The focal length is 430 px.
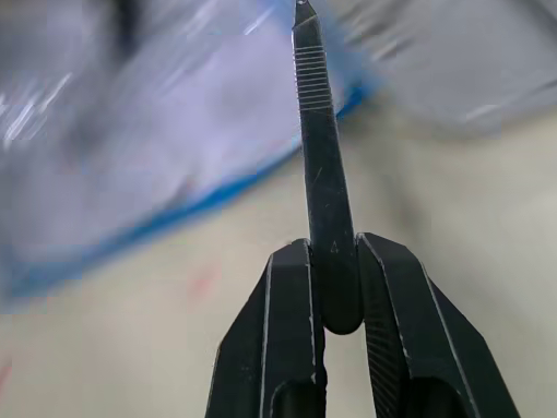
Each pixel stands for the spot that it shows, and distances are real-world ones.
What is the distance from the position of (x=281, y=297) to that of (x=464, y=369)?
0.029 meters

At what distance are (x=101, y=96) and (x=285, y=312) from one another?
0.631 ft

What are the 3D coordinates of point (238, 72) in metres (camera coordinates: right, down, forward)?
(-0.021, -0.071, 0.227)

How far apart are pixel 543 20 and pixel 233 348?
12.74 inches

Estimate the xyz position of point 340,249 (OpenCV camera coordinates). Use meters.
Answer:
(0.013, 0.008, 0.089)

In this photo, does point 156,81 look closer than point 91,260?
No

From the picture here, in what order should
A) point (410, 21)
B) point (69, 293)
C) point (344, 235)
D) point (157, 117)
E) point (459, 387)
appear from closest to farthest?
point (459, 387)
point (344, 235)
point (69, 293)
point (157, 117)
point (410, 21)

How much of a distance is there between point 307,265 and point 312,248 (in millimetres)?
14

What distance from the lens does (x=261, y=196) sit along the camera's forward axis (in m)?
0.200

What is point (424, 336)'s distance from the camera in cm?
6.1

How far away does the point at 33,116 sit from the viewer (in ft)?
0.695

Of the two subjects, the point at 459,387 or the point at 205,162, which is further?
the point at 205,162

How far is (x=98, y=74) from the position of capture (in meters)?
0.226

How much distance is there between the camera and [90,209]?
190 millimetres

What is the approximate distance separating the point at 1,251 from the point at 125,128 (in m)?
0.077

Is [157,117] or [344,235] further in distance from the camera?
[157,117]

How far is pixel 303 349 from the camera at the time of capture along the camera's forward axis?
0.061 m

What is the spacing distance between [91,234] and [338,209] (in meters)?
0.129

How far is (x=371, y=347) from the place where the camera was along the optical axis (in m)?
0.072

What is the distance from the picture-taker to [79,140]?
20.7 centimetres

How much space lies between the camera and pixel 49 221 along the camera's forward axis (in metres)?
0.186

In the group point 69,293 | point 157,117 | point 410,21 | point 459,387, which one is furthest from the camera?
point 410,21

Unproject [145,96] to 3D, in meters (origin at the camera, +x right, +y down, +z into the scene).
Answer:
(-0.067, -0.056, 0.219)
